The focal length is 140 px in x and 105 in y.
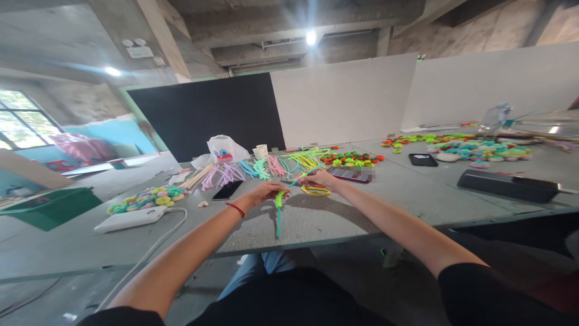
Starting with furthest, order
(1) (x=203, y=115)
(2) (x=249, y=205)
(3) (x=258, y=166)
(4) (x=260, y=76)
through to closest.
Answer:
(1) (x=203, y=115)
(4) (x=260, y=76)
(3) (x=258, y=166)
(2) (x=249, y=205)

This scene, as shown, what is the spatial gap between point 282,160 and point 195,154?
2.300ft

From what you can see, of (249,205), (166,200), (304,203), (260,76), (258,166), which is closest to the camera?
(249,205)

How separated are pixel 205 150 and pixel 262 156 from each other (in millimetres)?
453

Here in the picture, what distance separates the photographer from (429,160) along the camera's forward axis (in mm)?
593

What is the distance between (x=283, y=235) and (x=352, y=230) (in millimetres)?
153

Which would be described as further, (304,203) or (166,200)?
(166,200)

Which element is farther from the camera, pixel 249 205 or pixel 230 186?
pixel 230 186

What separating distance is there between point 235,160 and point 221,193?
405mm

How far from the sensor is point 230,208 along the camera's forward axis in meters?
0.33

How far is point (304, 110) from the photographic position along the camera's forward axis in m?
0.91

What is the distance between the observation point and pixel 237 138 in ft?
3.19

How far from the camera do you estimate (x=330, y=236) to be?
300 millimetres

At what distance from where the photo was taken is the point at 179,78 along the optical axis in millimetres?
2105

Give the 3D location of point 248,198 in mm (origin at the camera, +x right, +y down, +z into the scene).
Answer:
(-103, 120, 366)

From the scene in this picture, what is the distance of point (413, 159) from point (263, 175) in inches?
26.12

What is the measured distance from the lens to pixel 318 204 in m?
0.41

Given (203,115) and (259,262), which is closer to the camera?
(259,262)

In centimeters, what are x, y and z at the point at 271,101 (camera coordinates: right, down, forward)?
(-10.0, -50.5, 86.8)

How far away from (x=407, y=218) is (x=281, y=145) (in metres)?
0.90

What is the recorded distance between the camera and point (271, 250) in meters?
0.31

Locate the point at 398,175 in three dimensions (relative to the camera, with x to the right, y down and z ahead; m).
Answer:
(0.400, 0.059, 0.516)

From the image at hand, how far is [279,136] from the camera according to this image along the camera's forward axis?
99.6 centimetres
